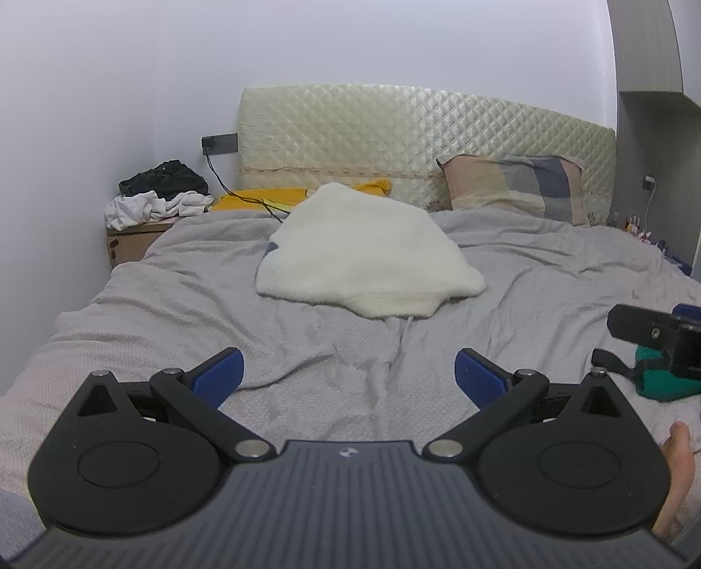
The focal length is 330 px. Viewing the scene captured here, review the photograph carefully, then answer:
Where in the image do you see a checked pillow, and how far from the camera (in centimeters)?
(517, 187), 115.9 centimeters

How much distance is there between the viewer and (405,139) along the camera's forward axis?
1269 millimetres

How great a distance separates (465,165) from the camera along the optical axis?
1.183 metres

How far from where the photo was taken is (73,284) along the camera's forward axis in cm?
88.4

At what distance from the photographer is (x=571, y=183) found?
1.172 metres

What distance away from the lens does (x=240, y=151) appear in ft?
4.277

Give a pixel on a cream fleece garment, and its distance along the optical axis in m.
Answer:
[366,254], 0.678 m

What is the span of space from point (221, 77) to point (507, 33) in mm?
1369

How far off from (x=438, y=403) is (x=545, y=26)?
1812 millimetres

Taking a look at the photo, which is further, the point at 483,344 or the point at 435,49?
the point at 435,49

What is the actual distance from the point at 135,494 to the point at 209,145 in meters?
1.612

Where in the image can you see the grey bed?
[175, 315]

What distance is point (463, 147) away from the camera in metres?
1.254

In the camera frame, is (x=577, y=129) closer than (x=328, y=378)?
No

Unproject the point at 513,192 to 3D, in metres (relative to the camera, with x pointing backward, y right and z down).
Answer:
(-1.150, 0.636, -0.336)

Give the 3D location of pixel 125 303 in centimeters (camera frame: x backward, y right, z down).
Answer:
(-56.3, -45.7, 4.9)

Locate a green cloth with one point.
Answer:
[661,385]

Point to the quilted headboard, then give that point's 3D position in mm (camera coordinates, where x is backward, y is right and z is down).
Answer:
(416,131), at (-1256, 276, -611)

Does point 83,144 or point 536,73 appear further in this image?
point 536,73

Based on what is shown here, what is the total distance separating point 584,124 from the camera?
3.808ft

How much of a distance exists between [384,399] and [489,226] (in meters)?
0.799

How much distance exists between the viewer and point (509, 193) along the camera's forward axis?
1.147 m
